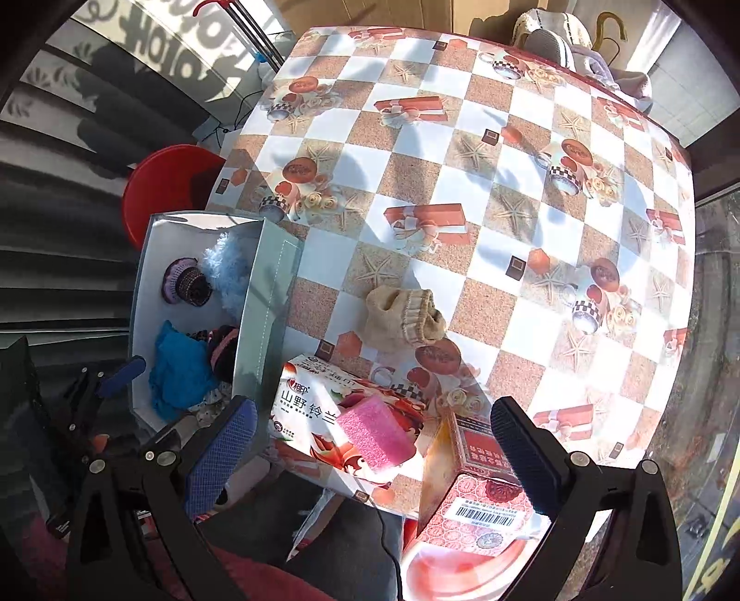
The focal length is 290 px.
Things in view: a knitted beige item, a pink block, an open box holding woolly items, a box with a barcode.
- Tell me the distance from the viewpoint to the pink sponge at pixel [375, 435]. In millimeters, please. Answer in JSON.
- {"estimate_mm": 239}
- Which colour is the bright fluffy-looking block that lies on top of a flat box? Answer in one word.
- Pink
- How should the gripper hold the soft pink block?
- Gently, by its opposite sides
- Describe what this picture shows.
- A gripper's view looks down on a sunlit table with a checked, starfish-patterned cover, holding a knitted beige item, a pink block and some boxes, with an open box of woolly items at the left.
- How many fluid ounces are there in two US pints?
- Two US pints equal 32 US fluid ounces.
